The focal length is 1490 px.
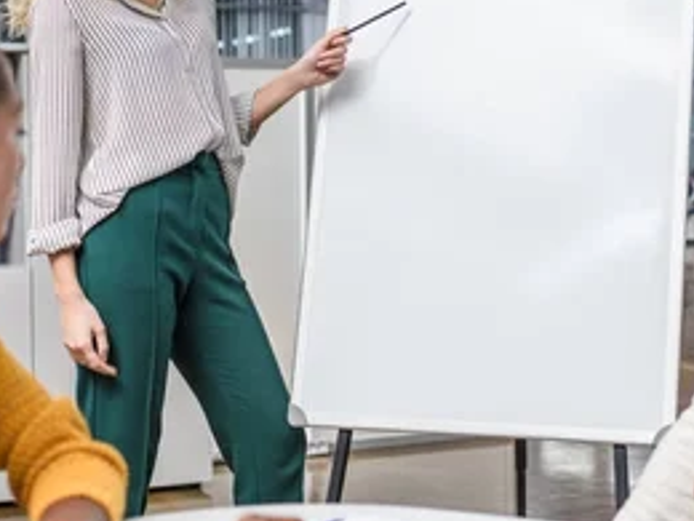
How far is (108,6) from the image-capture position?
2.34 m

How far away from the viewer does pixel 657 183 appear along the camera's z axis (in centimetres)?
248

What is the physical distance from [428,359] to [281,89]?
53cm

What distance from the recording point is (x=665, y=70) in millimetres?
2485

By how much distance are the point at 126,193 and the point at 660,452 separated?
1090 millimetres

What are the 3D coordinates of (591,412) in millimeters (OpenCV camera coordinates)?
(411, 256, 2504)

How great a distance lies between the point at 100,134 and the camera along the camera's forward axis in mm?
2351

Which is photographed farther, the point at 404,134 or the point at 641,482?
the point at 404,134

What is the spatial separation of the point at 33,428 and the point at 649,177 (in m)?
1.32

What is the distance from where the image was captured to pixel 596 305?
252 centimetres

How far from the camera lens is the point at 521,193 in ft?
8.44

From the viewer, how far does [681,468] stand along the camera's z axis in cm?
150

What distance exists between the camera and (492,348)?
2.57 m

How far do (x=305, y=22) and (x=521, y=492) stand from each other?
1411cm

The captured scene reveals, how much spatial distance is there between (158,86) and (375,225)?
50 centimetres

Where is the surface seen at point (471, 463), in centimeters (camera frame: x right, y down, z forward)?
(42, 68, 500)

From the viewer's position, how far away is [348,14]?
8.91 ft

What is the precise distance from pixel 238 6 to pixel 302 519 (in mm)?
15319

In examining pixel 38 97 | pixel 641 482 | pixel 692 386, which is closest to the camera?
pixel 641 482

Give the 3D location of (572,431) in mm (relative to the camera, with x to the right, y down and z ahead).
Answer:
(381, 288, 2512)

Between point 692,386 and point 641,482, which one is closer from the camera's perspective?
point 641,482

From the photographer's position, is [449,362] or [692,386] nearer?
[449,362]

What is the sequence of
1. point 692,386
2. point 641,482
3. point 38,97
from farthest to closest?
1. point 692,386
2. point 38,97
3. point 641,482
